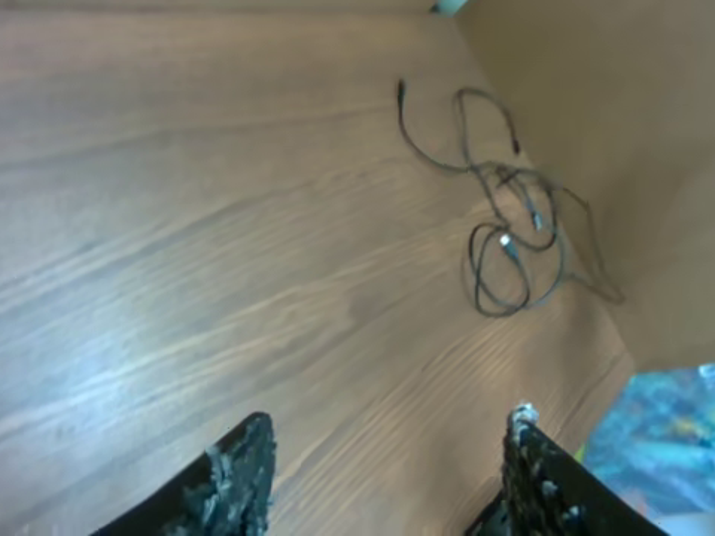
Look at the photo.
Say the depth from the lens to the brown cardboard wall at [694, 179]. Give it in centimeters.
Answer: around 74.1 centimeters
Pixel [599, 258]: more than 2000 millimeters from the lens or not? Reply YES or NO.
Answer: NO
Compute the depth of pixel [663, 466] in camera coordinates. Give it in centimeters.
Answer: around 95.1 centimeters
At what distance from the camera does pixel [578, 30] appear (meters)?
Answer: around 0.800 meters
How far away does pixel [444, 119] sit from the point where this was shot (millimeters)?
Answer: around 836 millimeters
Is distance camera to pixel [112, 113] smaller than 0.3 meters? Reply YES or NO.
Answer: NO
